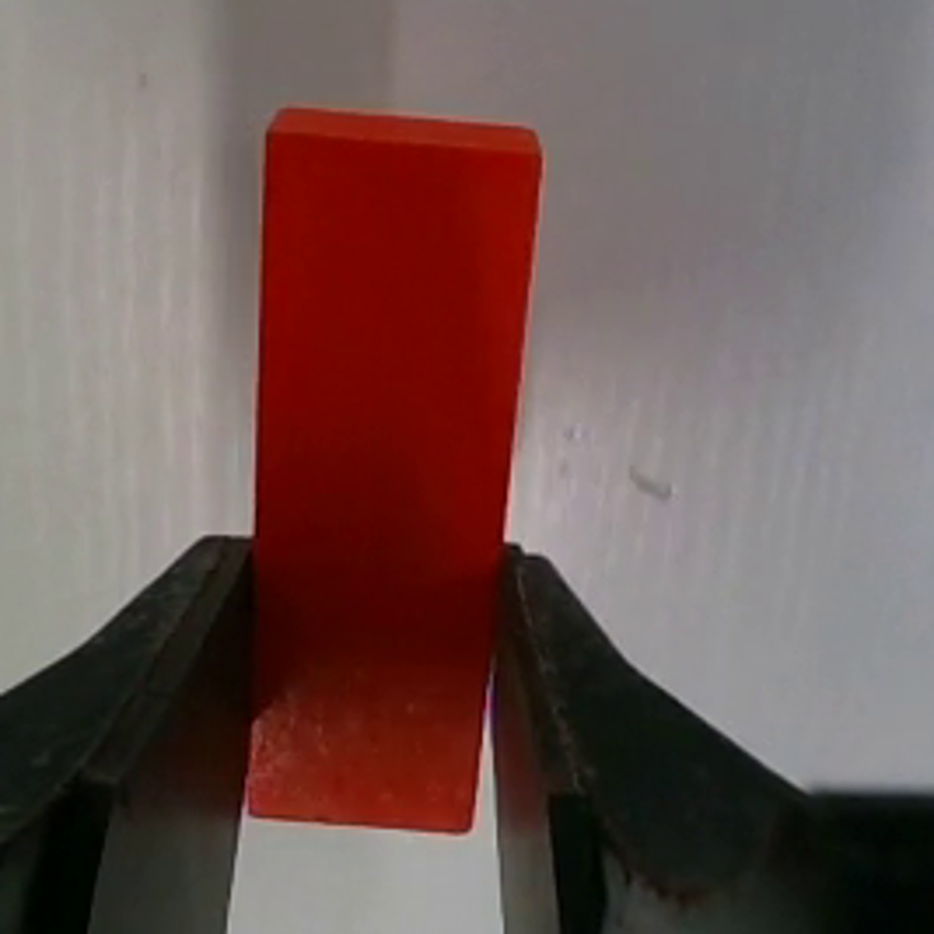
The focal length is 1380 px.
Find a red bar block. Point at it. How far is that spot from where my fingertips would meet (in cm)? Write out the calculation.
Where the fingertips would meet: at (370, 575), depth ≈ 14.9 cm
Red bar block: at (400, 218), depth ≈ 12.7 cm
Ahead = object depth − fingertip depth = 12.7 − 14.9 = -2.2 cm
Right of the fingertips ≈ 0.4 cm
Down from the fingertips ≈ -3.5 cm
Total distance = √(ahead² + right² + down²) = √((-2.2)² + 0.4² + (-3.5)²) = 4.2 cm
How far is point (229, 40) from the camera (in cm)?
16.8
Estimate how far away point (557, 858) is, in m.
0.072
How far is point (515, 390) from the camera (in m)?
0.132
